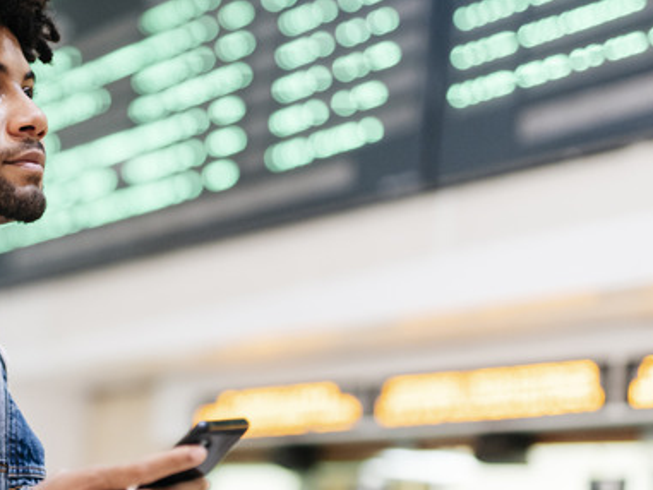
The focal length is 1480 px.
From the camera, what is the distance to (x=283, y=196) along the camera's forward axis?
18.5 feet

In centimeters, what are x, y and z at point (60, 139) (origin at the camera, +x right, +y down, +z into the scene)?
(-127, -50, 701)

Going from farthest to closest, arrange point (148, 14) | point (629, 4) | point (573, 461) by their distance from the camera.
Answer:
point (148, 14), point (573, 461), point (629, 4)

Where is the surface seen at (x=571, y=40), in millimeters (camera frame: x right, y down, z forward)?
(761, -639, 4700)

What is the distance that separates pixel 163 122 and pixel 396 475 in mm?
1785

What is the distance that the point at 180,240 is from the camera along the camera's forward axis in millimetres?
6097

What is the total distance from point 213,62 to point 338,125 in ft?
3.00

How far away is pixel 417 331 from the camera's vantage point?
221 inches

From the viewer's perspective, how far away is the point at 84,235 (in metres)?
6.75

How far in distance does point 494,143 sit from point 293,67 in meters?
1.12

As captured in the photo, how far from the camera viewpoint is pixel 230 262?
5891mm

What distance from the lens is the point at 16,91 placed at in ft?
5.26

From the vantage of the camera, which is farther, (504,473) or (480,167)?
(504,473)

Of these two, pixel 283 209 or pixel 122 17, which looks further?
pixel 122 17

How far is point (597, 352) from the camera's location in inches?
207

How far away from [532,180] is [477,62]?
1.58ft

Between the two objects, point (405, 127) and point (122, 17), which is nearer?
point (405, 127)

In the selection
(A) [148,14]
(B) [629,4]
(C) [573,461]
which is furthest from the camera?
(A) [148,14]

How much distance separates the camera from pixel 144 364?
22.1 feet

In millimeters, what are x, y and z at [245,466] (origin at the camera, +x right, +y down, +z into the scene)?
(-373, 1027, 6869)

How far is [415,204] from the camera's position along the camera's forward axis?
5141 mm

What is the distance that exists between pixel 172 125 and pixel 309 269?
113cm

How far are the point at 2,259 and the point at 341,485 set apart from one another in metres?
2.15
